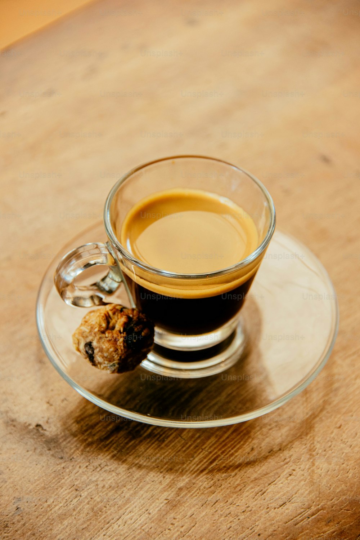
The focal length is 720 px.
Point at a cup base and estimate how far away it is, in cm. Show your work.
Location: (198, 354)
Endpoints: (145, 368), (244, 342)
Size in pixels = sqrt((244 - 145)^2 + (368 - 342)^2) = 102 px
True size: about 3.9 cm
Distance from the camera = focal length * true size / size in pixels = 720 * 3.9 / 102 = 27.5 cm
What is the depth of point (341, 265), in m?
0.306
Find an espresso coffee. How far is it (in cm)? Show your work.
Location: (188, 254)
Endpoints: (178, 188), (200, 333)
Size in pixels = sqrt((200 - 178)^2 + (333 - 188)^2) = 147 px
True size: about 5.4 cm
Distance from the camera = focal length * true size / size in pixels = 720 * 5.4 / 147 = 26.4 cm
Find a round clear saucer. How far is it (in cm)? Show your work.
Location: (235, 390)
Endpoints: (56, 368), (336, 328)
Size in pixels = sqrt((336 - 56)^2 + (368 - 328)^2) = 283 px
True size: about 10.6 cm
Distance from the camera = focal length * true size / size in pixels = 720 * 10.6 / 283 = 27.0 cm
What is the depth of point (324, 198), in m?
0.334
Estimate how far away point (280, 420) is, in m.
0.259
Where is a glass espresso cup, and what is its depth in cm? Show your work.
Location: (159, 287)
Endpoints: (138, 308), (237, 167)
Size in pixels = sqrt((237 - 138)^2 + (308 - 167)^2) = 172 px
True size: about 6.3 cm
Distance from the camera = focal length * true size / size in pixels = 720 * 6.3 / 172 = 26.4 cm
